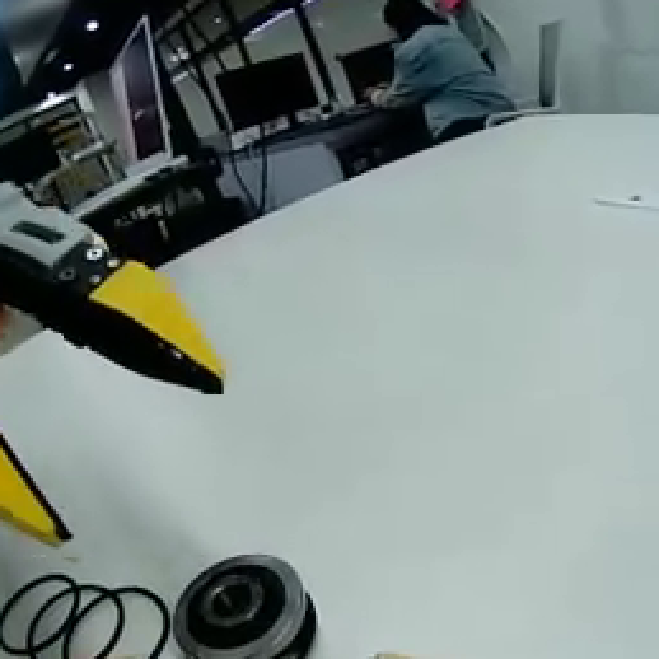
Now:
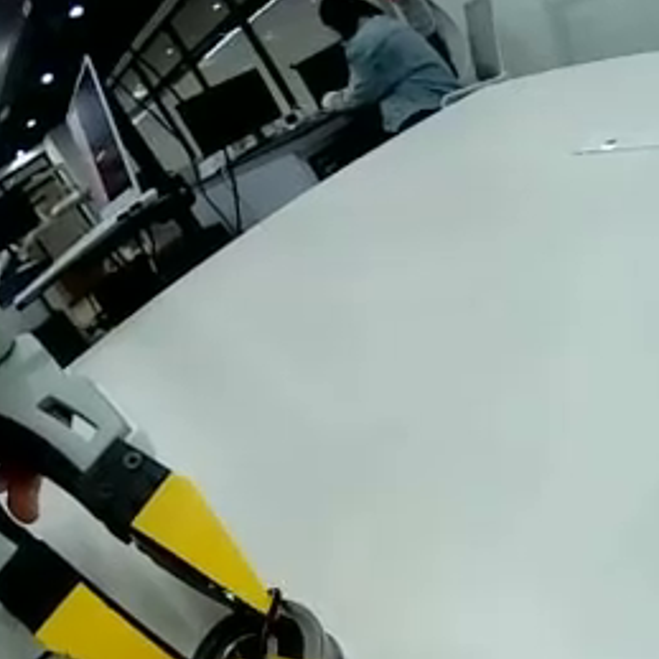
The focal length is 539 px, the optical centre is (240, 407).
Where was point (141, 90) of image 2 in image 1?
[183, 53]
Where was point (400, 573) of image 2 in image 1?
[380, 553]
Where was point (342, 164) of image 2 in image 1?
[372, 164]
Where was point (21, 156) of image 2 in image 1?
[52, 97]
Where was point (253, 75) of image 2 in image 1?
[297, 58]
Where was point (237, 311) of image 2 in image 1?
[251, 288]
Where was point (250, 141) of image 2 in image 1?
[282, 123]
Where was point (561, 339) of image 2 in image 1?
[556, 372]
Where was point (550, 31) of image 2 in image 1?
[601, 76]
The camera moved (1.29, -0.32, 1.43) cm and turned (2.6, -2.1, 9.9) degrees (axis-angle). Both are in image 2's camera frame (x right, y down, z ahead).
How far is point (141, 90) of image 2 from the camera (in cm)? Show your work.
In image 1: (183, 53)
Lens distortion: too large to triangulate
Estimated depth ~ 453.0 cm
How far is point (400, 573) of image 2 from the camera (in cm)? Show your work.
In image 1: (380, 553)
Lens distortion: too large to triangulate
Estimated depth ~ 15.1 cm
